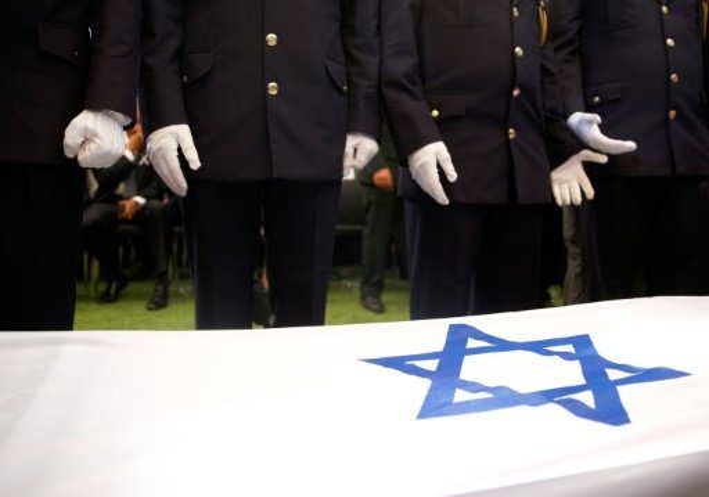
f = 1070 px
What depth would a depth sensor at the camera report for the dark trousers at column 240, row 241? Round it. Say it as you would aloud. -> Nine feet
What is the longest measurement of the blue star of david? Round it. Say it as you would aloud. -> Two feet
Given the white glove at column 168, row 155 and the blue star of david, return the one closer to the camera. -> The blue star of david
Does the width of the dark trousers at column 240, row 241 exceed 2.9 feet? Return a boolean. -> False
